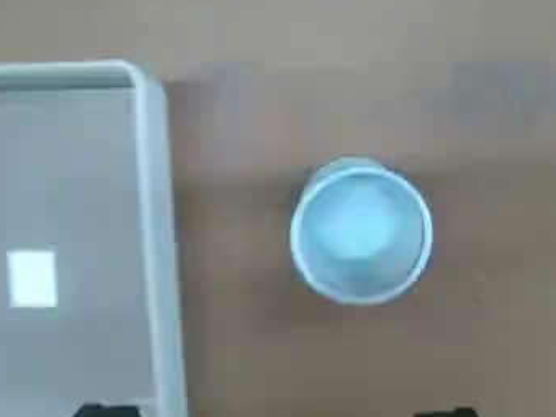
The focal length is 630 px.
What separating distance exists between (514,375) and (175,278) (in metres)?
0.292

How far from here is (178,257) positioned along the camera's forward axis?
506mm

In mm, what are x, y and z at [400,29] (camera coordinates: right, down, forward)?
(92, -134, 466)

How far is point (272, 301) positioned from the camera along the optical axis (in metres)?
0.508

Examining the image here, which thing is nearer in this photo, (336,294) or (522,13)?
(336,294)

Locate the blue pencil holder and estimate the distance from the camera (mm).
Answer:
[359, 233], 488 mm

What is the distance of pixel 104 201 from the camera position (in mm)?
500

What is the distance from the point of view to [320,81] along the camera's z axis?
47.6 centimetres

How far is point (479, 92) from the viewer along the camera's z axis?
0.471 m

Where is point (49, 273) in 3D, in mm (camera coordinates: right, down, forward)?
(-182, 53, 512)

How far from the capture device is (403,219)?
47.2 centimetres

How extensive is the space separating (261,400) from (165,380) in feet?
0.403

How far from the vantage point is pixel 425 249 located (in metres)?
0.403

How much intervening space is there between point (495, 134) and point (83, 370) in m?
0.384

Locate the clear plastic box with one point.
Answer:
(155, 233)

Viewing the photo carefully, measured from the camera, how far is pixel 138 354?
0.521 metres

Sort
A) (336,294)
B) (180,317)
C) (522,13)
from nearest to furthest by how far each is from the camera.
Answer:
(336,294)
(522,13)
(180,317)

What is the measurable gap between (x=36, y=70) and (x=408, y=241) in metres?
0.274

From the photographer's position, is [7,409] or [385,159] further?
[7,409]
